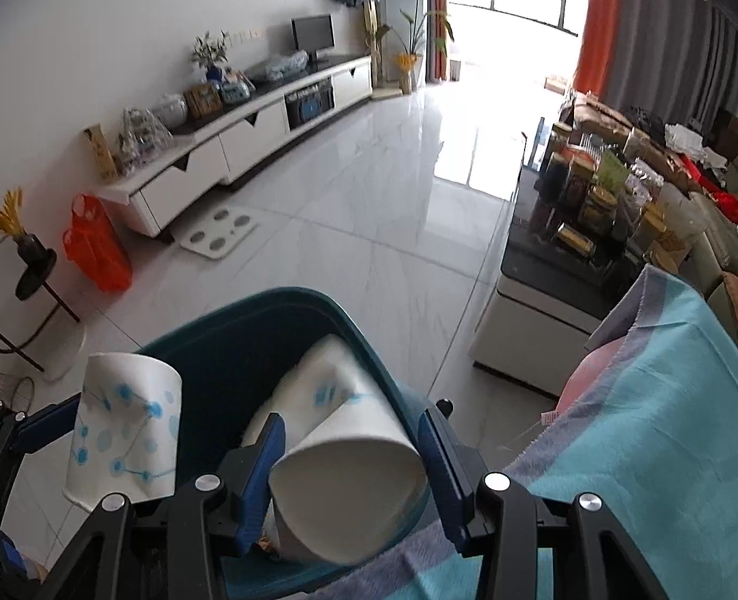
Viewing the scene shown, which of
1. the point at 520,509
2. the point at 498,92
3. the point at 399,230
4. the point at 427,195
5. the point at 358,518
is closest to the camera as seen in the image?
the point at 520,509

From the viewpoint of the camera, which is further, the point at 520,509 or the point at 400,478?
the point at 400,478

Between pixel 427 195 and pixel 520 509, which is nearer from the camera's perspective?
pixel 520 509

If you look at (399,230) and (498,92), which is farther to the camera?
(498,92)

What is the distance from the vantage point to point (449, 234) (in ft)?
4.35

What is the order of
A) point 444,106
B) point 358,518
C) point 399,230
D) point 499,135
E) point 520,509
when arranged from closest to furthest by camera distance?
point 520,509 < point 358,518 < point 399,230 < point 499,135 < point 444,106

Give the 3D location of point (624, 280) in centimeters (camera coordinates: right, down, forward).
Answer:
(62.1, -6.9, 62.7)

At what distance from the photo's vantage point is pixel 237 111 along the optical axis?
1306 mm

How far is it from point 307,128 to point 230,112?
0.62 meters

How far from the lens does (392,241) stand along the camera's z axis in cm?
128.8

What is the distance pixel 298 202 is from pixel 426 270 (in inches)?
26.97

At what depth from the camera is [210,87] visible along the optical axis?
124.7 centimetres

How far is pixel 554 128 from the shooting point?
0.89 m

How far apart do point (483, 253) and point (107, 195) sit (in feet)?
5.20

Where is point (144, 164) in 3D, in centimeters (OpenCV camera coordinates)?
(-93.9, -61.7, 109.4)

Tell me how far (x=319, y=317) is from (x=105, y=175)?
4.853 feet

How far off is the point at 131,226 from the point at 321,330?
1427 mm

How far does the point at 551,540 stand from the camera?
0.05m

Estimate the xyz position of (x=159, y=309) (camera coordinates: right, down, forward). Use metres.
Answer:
(-0.784, 0.016, 1.066)

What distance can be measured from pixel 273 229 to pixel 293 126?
81.0 cm

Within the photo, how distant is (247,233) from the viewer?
131.2cm

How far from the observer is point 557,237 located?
0.70 m

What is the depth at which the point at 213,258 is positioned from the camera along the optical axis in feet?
4.00
